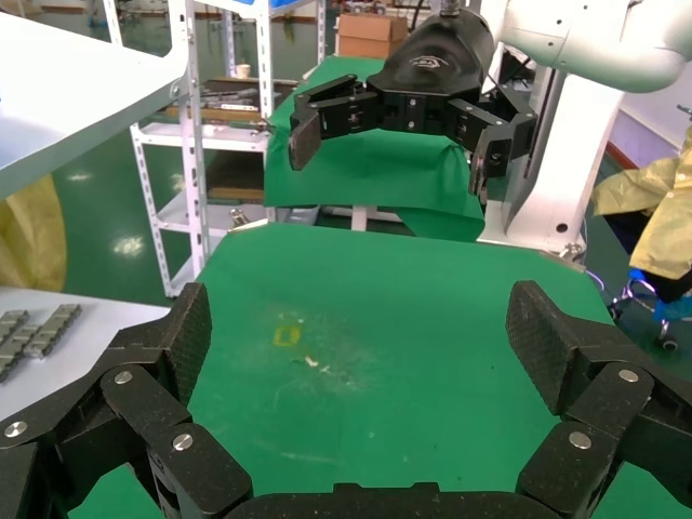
> Say how far the spot at pixel [340, 451] is from the spot at pixel [252, 97]. In m, please. A rough figure will do. Digits only.
1.5
> Tell me if the spot at pixel [340, 451] is beyond 0.3 m from the camera.
yes
> The spot at pixel [157, 234] is how far from the camera (m)? A rough figure will do. Digits only.
1.7
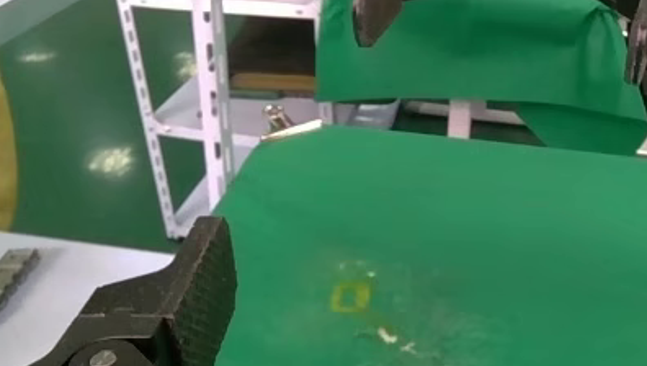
> Say how far the spot at pixel [415, 311] is from the spot at pixel [631, 102]. In m, please. A rough figure will do. Digits only.
0.9
> Tell me if the spot at pixel [605, 306] is beyond 0.3 m from the camera.
yes
> The spot at pixel [631, 102] is how far from the camera (m)? A rough figure will do. Digits only.
1.3
